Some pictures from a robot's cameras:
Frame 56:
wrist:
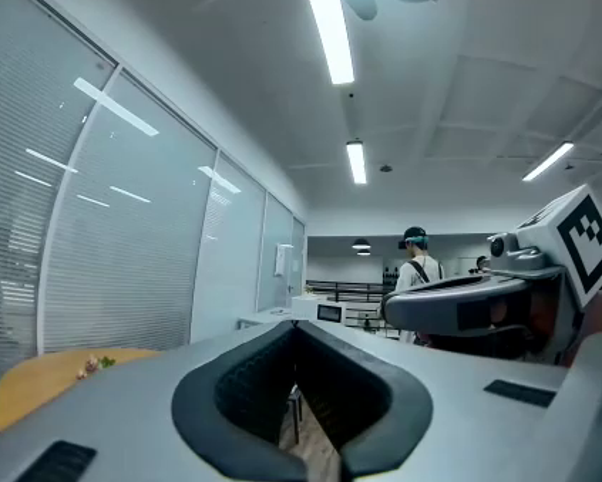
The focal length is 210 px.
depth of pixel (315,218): 487 cm.
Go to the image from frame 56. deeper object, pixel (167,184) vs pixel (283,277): Pixel (283,277).
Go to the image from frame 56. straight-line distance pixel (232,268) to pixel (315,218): 290 cm.
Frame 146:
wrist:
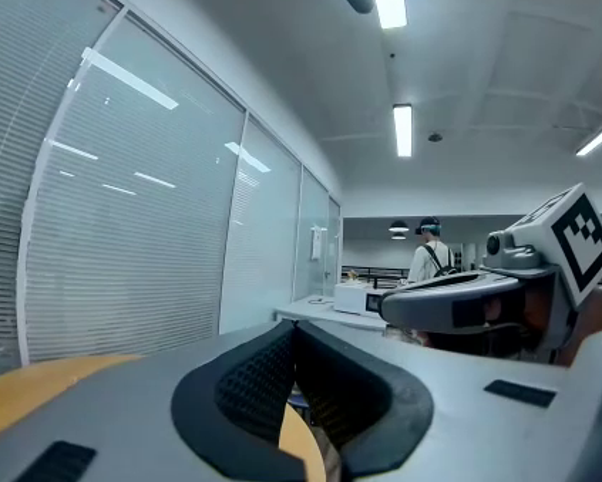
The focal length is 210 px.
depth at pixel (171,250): 111 cm.
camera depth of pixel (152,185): 97 cm.
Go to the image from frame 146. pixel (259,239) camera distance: 188 cm.
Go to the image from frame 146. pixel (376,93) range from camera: 244 cm.
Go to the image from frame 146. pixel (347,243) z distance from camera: 488 cm.
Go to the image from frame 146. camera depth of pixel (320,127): 314 cm.
